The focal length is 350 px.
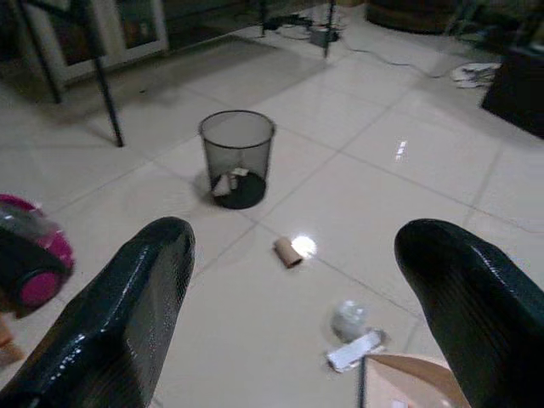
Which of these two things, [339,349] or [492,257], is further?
[339,349]

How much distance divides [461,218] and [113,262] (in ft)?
4.176

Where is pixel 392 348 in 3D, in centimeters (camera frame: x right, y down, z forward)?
(28.5, 34.9, 82.0)

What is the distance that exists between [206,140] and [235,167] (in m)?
0.117

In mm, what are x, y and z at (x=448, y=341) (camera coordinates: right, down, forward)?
(41, 33, 81)

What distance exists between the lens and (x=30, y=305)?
840mm

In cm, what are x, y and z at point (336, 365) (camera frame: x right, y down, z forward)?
(14.5, 37.0, 78.1)

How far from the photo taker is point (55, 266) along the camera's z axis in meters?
0.856

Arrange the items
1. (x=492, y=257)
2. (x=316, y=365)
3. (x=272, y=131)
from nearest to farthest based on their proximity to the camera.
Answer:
(x=492, y=257)
(x=316, y=365)
(x=272, y=131)

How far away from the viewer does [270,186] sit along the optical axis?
1.242 meters

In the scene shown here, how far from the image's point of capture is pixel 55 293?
897mm

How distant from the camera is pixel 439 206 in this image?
3.919ft

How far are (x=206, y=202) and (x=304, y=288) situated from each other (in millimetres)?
448

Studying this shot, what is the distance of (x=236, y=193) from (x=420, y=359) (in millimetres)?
672

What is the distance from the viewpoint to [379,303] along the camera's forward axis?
906 millimetres

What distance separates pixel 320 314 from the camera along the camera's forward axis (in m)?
0.877

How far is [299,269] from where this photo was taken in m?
0.973

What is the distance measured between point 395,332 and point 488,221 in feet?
1.872

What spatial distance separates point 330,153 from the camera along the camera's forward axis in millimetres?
1410

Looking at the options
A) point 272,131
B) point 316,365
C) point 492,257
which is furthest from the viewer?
point 272,131

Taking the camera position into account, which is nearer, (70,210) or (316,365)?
(316,365)

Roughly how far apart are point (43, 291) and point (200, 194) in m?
0.527
